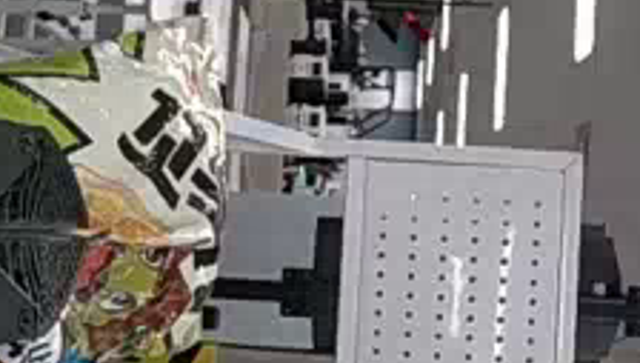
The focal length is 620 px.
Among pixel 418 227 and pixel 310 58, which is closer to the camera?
pixel 418 227

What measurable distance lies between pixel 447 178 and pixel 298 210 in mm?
1693

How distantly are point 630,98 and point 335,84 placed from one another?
555.4 centimetres

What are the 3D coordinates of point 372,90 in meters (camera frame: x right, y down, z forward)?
(0.689, -1.190, 8.315)

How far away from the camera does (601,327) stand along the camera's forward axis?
1.414m

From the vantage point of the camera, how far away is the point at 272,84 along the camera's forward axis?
280.23 inches

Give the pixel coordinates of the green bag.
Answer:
(138, 161)

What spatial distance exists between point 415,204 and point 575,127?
3.739 metres

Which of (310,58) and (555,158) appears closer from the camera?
(555,158)

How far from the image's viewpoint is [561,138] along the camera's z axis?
413.9cm

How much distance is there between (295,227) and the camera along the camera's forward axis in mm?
2197

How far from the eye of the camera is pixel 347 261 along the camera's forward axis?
0.519m

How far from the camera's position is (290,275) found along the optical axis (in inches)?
55.13

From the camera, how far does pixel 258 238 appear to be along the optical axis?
2.192m

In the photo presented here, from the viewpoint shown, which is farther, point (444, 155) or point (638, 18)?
point (638, 18)

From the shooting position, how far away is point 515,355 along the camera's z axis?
51.1cm

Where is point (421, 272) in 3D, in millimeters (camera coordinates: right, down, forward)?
(85, 77, 518)

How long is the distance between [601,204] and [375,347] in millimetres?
3262
